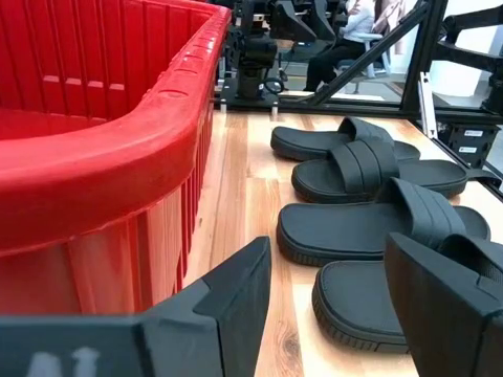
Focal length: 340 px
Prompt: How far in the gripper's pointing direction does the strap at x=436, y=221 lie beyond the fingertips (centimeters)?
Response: 21.3 centimeters or so.

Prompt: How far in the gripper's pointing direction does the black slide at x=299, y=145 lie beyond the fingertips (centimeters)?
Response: 42.0 centimeters or so.

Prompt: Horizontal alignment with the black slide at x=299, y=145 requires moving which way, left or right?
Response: Looks like left.

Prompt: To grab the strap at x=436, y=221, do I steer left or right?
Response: Easy: right.

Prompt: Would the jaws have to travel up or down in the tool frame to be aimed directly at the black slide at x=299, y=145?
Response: Move the gripper down.

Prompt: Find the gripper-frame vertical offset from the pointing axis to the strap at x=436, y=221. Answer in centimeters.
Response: It's 8.8 centimeters down.

